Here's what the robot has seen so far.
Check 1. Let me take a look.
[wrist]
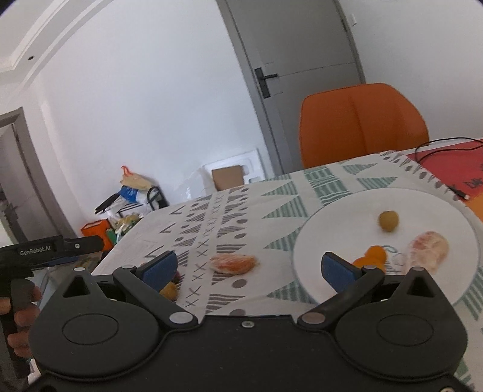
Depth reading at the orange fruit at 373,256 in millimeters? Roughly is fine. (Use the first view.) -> 196mm
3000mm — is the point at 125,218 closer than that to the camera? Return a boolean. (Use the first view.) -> true
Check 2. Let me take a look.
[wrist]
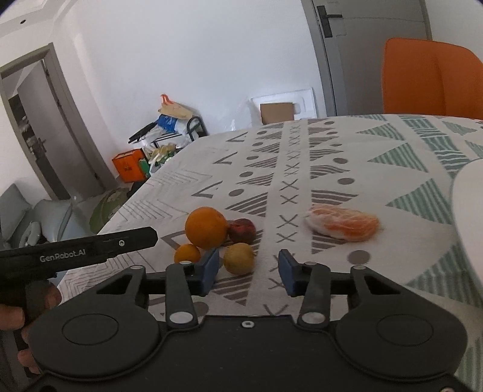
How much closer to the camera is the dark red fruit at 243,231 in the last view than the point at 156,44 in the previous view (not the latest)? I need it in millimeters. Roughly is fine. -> 1177mm
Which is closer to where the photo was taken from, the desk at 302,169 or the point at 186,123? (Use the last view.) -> the desk at 302,169
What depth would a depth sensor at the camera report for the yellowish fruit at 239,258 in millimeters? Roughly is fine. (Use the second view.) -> 173mm
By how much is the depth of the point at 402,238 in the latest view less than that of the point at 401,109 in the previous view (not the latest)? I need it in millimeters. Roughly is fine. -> 436mm
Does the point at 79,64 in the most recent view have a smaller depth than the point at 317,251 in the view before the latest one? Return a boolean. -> false
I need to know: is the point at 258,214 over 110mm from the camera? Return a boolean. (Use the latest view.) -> true
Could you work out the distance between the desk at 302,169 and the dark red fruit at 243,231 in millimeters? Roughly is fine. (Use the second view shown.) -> 118mm
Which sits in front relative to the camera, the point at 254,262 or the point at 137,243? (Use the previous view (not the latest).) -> the point at 254,262
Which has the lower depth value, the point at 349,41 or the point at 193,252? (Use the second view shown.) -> the point at 193,252
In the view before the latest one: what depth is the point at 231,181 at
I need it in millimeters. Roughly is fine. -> 1765mm
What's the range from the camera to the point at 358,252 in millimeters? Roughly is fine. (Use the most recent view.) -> 163mm
